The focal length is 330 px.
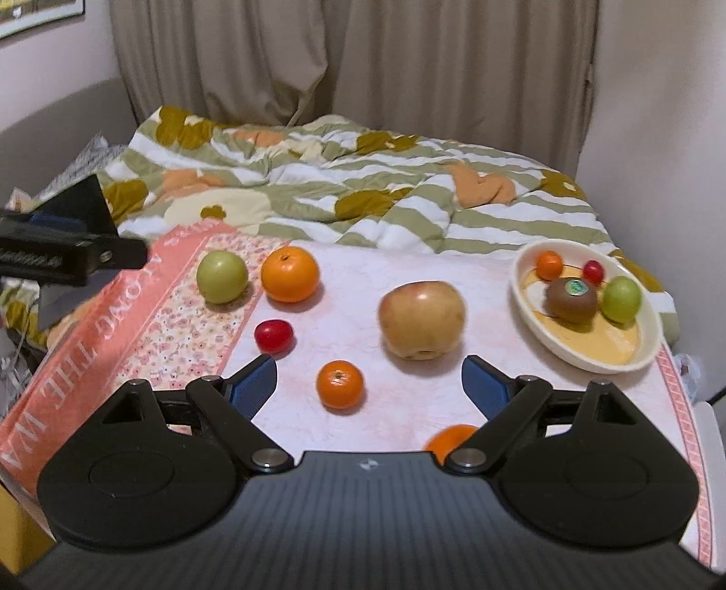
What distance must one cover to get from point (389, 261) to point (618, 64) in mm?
1217

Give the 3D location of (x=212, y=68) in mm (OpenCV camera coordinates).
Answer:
(-658, -895, 1125)

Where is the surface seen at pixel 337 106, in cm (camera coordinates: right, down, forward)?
(-12.7, -74.3, 132.5)

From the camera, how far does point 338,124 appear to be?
1.214 m

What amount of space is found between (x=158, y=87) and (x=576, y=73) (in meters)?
1.876

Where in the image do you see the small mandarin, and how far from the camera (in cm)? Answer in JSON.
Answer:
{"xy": [339, 383], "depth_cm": 24.1}

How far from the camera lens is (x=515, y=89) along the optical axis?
1.173 m

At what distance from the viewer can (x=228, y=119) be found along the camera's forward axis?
129.2cm

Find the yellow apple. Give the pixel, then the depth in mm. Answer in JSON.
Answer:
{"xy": [421, 319], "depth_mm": 251}

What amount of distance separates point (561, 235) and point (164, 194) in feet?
3.580

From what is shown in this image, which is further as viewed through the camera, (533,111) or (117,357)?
(533,111)

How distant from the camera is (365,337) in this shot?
0.307 m

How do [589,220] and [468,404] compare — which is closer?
[468,404]

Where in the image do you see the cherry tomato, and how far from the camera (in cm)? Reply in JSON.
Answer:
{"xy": [272, 335], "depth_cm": 27.9}

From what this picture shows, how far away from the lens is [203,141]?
948 millimetres

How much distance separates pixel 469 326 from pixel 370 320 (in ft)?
0.318

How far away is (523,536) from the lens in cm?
3.6

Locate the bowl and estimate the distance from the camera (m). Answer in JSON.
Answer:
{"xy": [647, 358], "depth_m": 0.243}

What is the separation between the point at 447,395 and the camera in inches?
10.38

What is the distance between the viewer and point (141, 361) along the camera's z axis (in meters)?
0.269

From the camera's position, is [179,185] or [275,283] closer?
[275,283]
